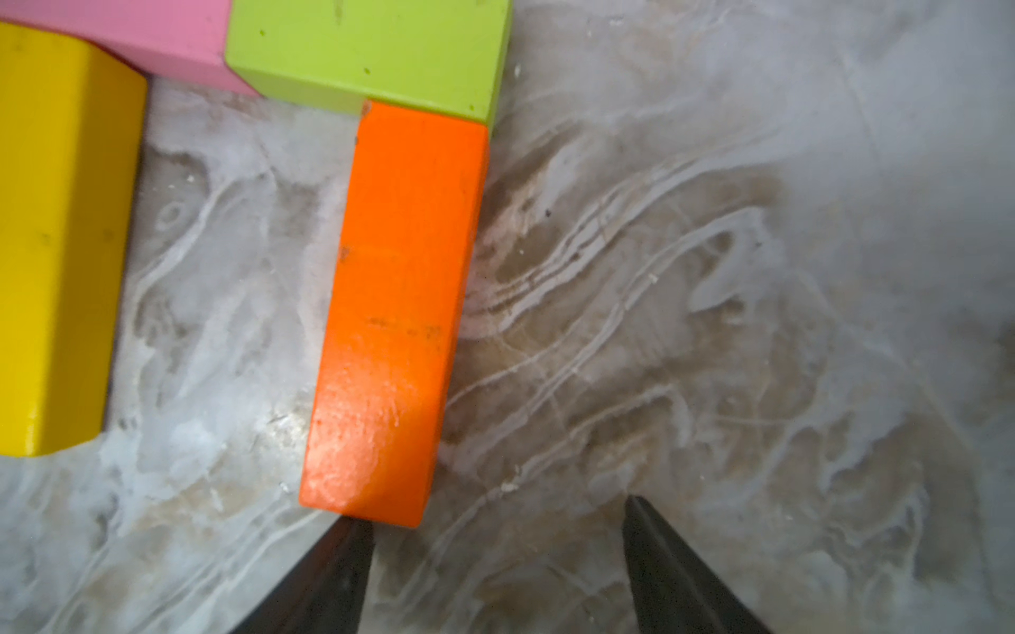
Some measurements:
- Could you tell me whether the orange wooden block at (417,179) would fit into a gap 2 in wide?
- yes
